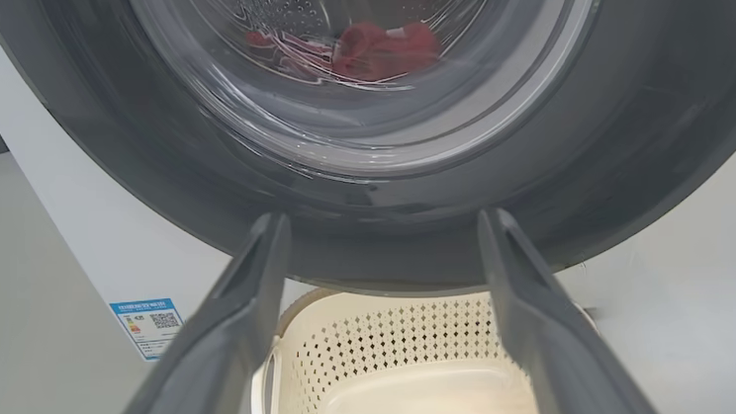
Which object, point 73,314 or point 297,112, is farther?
point 73,314

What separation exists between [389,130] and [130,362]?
45.6cm

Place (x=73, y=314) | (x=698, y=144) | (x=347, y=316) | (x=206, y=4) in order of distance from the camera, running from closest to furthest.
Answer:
(x=698, y=144) < (x=206, y=4) < (x=347, y=316) < (x=73, y=314)

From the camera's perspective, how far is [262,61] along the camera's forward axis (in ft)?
1.293

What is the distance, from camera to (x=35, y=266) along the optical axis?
2.461 ft

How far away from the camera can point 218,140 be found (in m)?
0.380

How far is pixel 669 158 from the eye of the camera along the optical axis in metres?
0.272

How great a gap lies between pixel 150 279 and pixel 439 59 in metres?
0.351

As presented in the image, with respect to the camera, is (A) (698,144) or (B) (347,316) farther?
(B) (347,316)

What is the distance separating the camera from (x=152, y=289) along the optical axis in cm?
50.1

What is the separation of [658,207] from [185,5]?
34.7 centimetres

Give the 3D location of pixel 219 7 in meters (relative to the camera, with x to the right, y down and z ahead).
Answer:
(-0.114, -0.153, 0.361)

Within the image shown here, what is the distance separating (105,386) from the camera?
59.0cm

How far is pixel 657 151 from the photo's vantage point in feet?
0.908

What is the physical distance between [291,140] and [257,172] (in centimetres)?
3.9

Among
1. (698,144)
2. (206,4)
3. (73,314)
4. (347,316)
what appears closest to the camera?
(698,144)

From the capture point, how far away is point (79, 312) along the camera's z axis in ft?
2.223

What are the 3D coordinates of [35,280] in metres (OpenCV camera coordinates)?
(-0.496, 0.109, 0.728)

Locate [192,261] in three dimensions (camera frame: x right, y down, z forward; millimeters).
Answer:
(-170, 52, 477)

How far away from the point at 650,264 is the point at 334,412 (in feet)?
1.517

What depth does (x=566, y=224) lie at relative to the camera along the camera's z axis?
315mm

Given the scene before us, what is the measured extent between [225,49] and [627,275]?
0.576 m

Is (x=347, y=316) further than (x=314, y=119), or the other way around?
(x=347, y=316)
